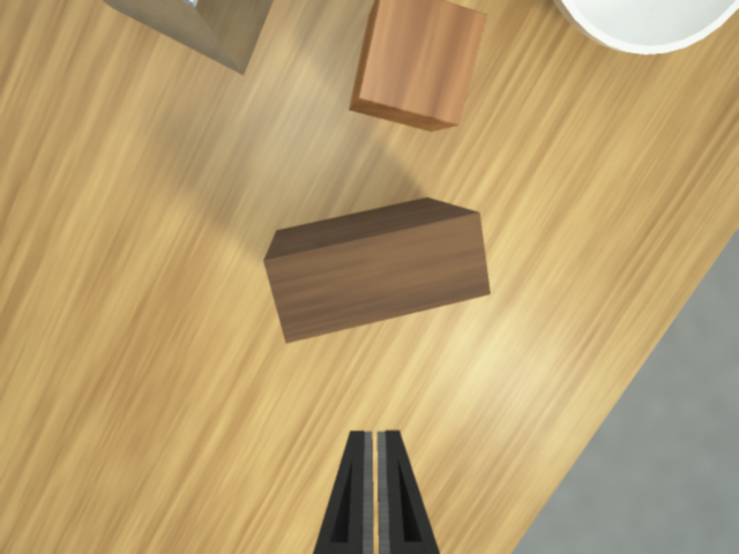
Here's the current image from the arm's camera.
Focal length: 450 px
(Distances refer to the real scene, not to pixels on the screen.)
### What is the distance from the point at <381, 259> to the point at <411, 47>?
Around 3.2 in

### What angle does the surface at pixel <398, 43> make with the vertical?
Around 90 degrees

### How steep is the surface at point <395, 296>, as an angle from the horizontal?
Around 0 degrees

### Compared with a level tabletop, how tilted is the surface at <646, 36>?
Around 56 degrees

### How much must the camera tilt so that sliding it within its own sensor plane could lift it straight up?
Around 74 degrees

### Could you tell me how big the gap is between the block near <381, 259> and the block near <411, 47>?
Around 1.2 in

